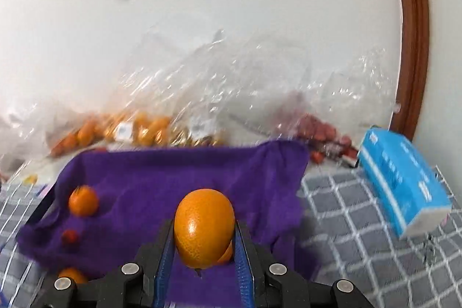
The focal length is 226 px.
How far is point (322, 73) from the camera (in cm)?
39.5
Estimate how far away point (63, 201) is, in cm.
29.3
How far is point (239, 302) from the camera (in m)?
0.168
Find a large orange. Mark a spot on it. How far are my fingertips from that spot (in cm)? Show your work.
Where the fingertips would meet: at (205, 231), depth ≈ 12.9 cm
Large orange: at (204, 227), depth ≈ 10.2 cm
Forward = object depth - fingertip depth = 10.2 - 12.9 = -2.7 cm
Right of the fingertips ≈ -0.1 cm
Down from the fingertips ≈ -1.0 cm
Total distance = √(forward² + right² + down²) = √((-2.7)² + (-0.1)² + (-1.0)²) = 2.9 cm
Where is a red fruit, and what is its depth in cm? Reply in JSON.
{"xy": [70, 236], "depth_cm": 23.3}
